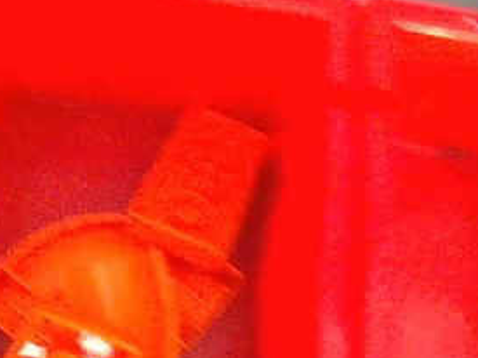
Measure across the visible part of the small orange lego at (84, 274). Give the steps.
True size ≈ 6.4 cm
Opposite edges: (25, 238), (193, 340)
Apparent size = √((193 − 25)² + (340 − 238)²) = 197 px
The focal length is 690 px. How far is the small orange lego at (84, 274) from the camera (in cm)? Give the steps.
Distance = focal length × true size ÷ apparent size = 690 × 6.4 ÷ 197 = 22.4 cm
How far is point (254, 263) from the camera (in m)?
0.244
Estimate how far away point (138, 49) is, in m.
0.215
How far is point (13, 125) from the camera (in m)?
0.249
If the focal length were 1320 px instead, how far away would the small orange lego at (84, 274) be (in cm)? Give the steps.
Distance = focal length × true size ÷ apparent size = 1320 × 6.4 ÷ 197 = 42.9 cm
